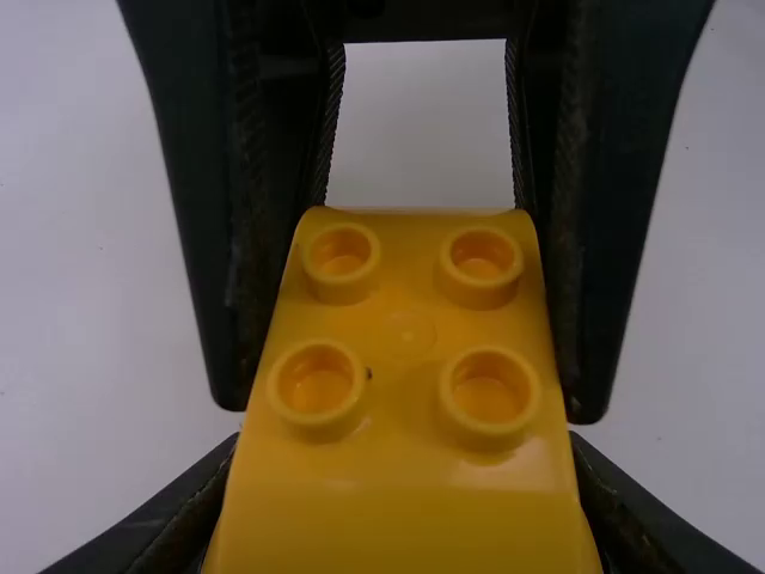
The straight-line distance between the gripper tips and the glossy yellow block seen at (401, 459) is 4 centimetres.
